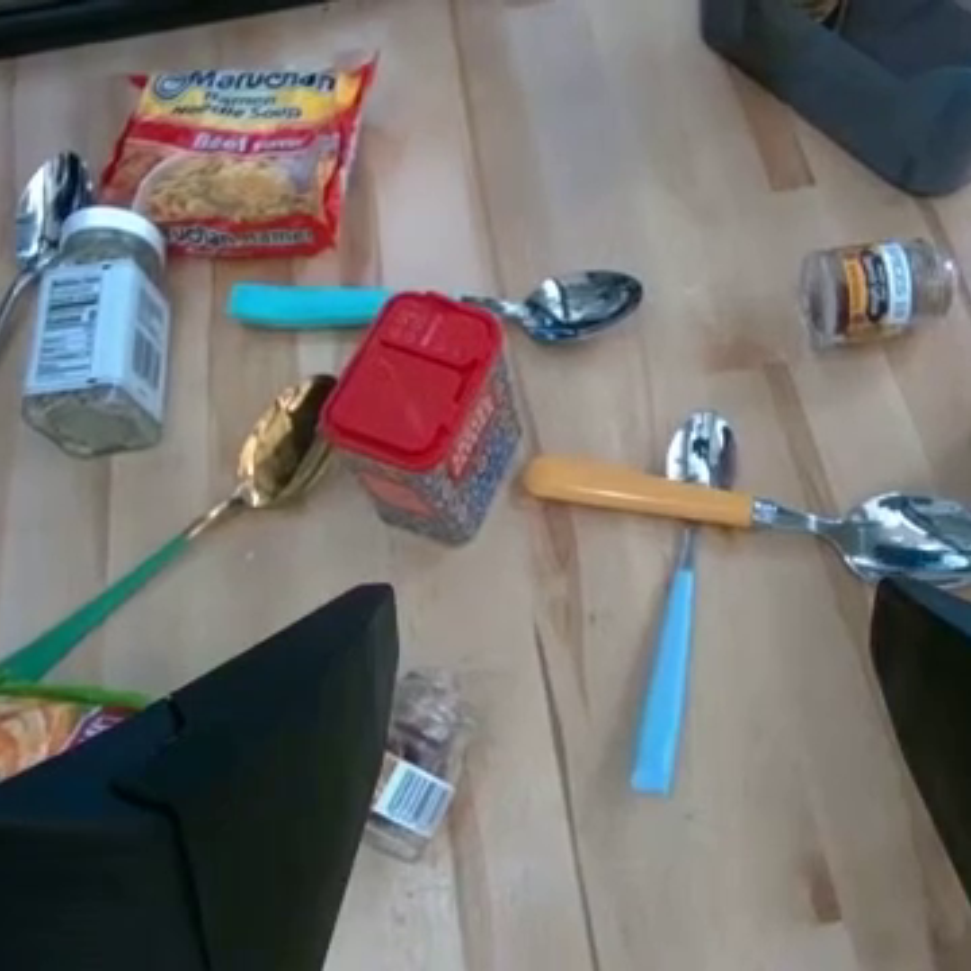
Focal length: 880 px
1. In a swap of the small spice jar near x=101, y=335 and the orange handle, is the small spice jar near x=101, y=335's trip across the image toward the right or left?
right
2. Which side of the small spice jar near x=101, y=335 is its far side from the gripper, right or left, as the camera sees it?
left
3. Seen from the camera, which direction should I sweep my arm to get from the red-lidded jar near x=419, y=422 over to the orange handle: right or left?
right
